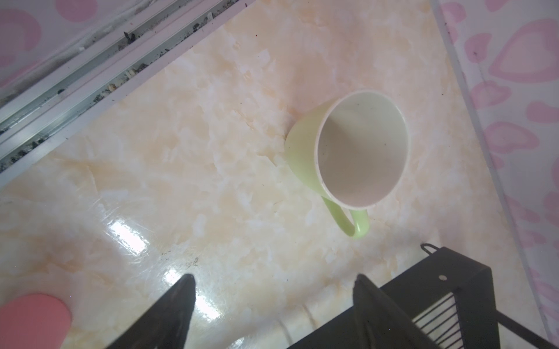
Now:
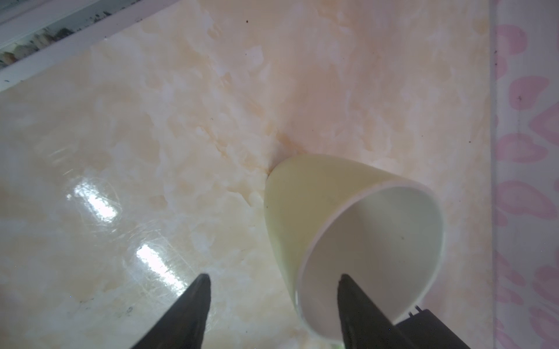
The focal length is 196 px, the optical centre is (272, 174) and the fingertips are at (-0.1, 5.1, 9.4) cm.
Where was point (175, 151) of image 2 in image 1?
[219, 129]
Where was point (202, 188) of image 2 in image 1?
[239, 155]
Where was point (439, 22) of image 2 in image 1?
[390, 10]
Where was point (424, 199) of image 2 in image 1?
[385, 104]
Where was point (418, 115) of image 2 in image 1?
[392, 79]
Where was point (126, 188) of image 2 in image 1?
[189, 160]
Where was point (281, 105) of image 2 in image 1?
[287, 86]
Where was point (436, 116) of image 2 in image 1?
[407, 78]
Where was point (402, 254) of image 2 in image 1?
[387, 155]
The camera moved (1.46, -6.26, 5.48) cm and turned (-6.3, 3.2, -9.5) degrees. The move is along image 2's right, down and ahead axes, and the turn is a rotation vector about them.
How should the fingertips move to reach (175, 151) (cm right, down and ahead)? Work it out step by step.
Match in image 1: (219, 129)
Lens distortion: small
With the camera's turn undone = (219, 129) rotated by (6.3, -3.2, 9.5) degrees = (215, 95)
Shift in y = 95 - 151 = -56 px
Pixels from centre = 95 - 174 = -79 px
Depth = (focal length * move down - pixels from centre * move ahead) / shift = (196 * (-6.26) - (-79) * 5.48) / (-56) = (-1226.96 - (-432.92)) / (-56) = -794.04 / (-56) = 14.2 cm
Right of the camera = (x - centre x) * depth / focal length = (175 - 272) * 14.2 / 196 = -7.0 cm
Down from the camera = (y - centre y) * depth / focal length = (151 - 174) * 14.2 / 196 = -1.7 cm
From the fingertips = (right, down, depth) - fingertips = (-7.0, -1.7, 14.2) - (-0.1, 5.1, 9.4) = (-6.9, -6.8, 4.8) cm
Is that point where the fingertips would close? no
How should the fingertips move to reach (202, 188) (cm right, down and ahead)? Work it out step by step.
Match in image 1: (239, 155)
Lens distortion: small
With the camera's turn undone = (239, 155) rotated by (6.3, -3.2, 9.5) degrees = (232, 126)
Shift in y = 126 - 188 = -62 px
Pixels from centre = 126 - 174 = -48 px
Depth = (focal length * move down - pixels from centre * move ahead) / shift = (196 * (-6.26) - (-48) * 5.48) / (-62) = (-1226.96 - (-263.04)) / (-62) = -963.92 / (-62) = 15.5 cm
Right of the camera = (x - centre x) * depth / focal length = (202 - 272) * 15.5 / 196 = -5.5 cm
Down from the camera = (y - centre y) * depth / focal length = (188 - 174) * 15.5 / 196 = 1.1 cm
From the fingertips = (right, down, depth) - fingertips = (-5.5, 1.1, 15.5) - (-0.1, 5.1, 9.4) = (-5.4, -4.0, 6.1) cm
Is that point where the fingertips would close? no
